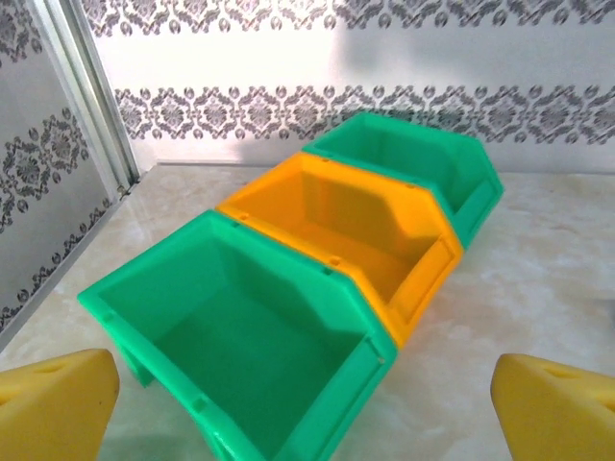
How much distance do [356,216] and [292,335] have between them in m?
0.136

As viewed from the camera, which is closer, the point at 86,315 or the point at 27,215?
the point at 86,315

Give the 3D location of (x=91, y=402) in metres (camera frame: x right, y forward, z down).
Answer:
(-0.047, 0.084, 0.038)

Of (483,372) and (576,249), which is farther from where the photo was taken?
(576,249)

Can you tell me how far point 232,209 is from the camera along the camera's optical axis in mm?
312

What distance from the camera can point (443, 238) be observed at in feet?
1.047

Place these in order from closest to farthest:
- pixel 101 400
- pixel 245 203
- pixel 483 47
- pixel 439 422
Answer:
pixel 101 400 < pixel 439 422 < pixel 245 203 < pixel 483 47

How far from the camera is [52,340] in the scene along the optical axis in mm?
316

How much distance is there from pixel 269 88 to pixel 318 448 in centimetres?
39.9

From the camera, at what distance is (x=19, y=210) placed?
15.86 inches

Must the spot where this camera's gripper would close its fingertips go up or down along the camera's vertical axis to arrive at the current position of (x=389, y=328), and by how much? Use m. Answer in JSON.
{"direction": "down", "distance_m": 0.030}

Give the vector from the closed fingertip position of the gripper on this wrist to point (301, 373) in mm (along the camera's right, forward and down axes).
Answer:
(-1, 186, 69)

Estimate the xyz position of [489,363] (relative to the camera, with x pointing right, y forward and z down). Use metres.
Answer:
(0.141, 0.281, 0.097)

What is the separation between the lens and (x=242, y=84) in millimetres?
468

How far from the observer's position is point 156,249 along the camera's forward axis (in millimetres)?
282

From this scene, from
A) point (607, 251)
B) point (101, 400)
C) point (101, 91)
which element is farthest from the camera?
point (101, 91)

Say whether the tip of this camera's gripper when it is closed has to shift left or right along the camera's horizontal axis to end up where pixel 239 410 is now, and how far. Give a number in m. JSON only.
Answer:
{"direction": "left", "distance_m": 0.043}

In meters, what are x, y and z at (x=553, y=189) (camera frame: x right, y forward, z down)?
(0.303, 0.450, -0.053)

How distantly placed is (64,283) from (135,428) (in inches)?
7.20

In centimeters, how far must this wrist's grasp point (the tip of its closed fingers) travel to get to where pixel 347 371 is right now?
15.2

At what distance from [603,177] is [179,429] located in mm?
545

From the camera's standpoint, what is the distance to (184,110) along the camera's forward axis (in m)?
0.500

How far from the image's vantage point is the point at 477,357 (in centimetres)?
28.5

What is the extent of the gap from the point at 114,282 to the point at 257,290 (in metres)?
0.112

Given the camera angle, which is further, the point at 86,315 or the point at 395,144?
the point at 395,144

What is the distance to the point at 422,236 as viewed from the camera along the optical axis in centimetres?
33.6

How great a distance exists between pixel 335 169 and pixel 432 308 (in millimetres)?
154
